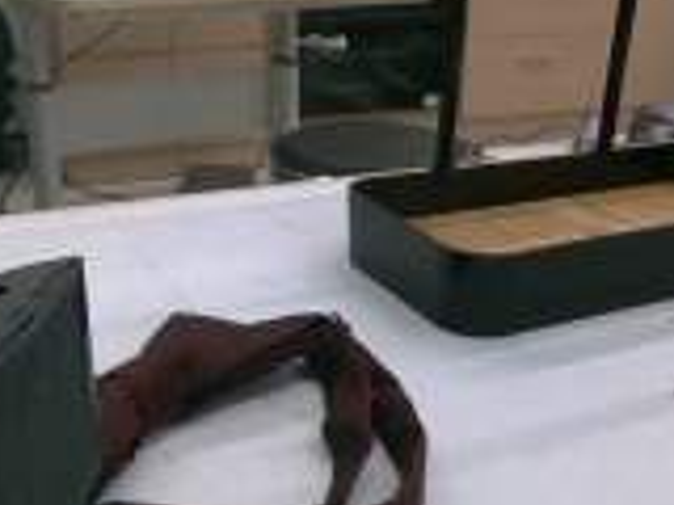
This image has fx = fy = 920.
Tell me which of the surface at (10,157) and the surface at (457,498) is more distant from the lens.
Farther: the surface at (10,157)
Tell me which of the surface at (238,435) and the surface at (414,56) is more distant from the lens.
Farther: the surface at (414,56)
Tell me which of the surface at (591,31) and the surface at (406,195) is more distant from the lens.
Farther: the surface at (591,31)
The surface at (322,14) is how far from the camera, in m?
About 2.7 m from the camera.
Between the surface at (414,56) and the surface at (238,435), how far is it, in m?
My estimate is 2.7 m.
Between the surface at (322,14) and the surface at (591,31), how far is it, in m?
About 1.0 m apart.
